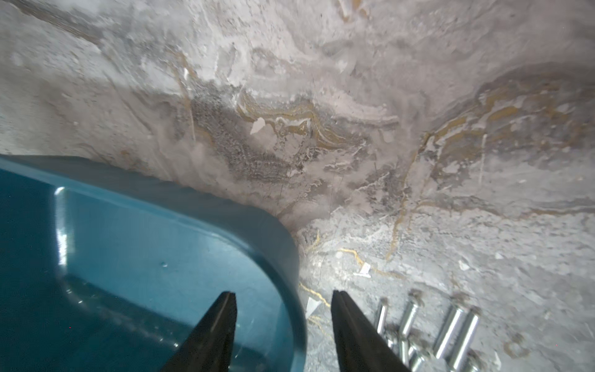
Q1. How far back from the lens is point (337, 62)?
A1. The picture puts point (337, 62) at a depth of 5.0 inches.

Q2. Find the difference in distance from the camera, point (161, 178) versus point (414, 300).
A2. Compared with point (414, 300), point (161, 178) is farther from the lens by 1.1 inches.

Q3. Relative to the camera, is point (141, 318) farther off than point (313, 28)?
A3. Yes

